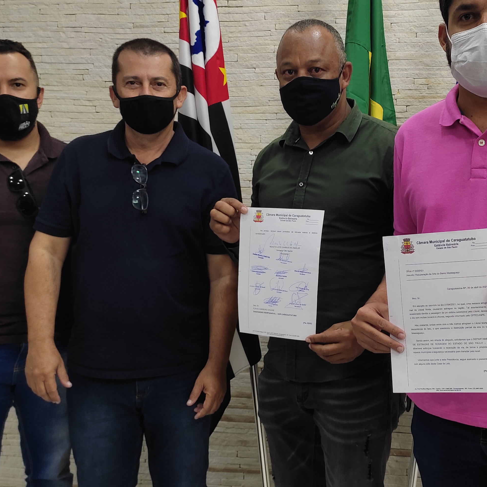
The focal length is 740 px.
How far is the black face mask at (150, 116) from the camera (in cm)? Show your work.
Edges: (120, 112), (175, 111)
Actual size ≈ 13.6 cm
Size in pixels = √((175 - 120)² + (112 - 111)²) = 55 px
Depth = focal length × actual size / size in pixels = 740 × 13.6 / 55 = 183.0 cm
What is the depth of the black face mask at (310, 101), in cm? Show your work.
Edges: (279, 92), (341, 92)
Actual size ≈ 14.9 cm
Size in pixels = 341 - 279 = 62 px
Depth = focal length × actual size / size in pixels = 740 × 14.9 / 62 = 177.8 cm
